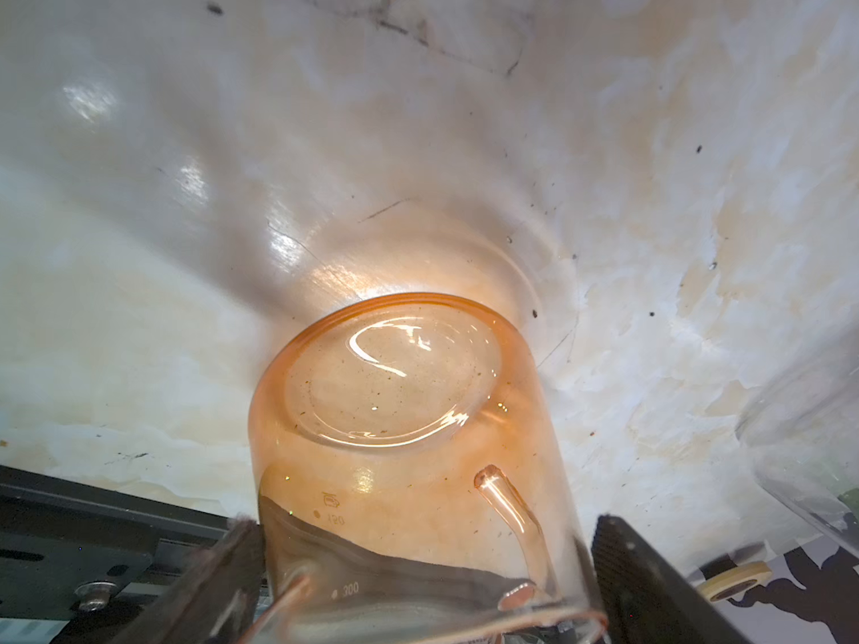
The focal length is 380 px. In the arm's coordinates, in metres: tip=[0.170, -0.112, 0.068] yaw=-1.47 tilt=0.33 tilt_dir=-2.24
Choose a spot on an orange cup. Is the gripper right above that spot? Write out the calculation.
Orange cup: at (392, 380)
Going straight down, the gripper lands at: (383, 371)
Offset right in the picture ≈ 0.003 m
Offset up in the picture ≈ -0.004 m
Picture right, in the arm's axes = (cos(yaw), sin(yaw)) = (cos(-1.47), sin(-1.47)) = (0.101, -0.995)
Picture up, in the arm's axes = (-sin(yaw), cos(yaw)) = (0.995, 0.101)
Move = offset right × picture right + offset up × picture up = 0.003 × (0.101, -0.995) + (-0.004) × (0.995, 0.101) = (-0.004, -0.003) m
Goal = tip + move = (0.170, -0.112) + (-0.004, -0.003) = (0.166, -0.115) m
Distance to move = √((-0.004)² + (-0.003)²) = 0.005 m
Lined up (within 0.02 m)? 0.005 < 0.02, so yes
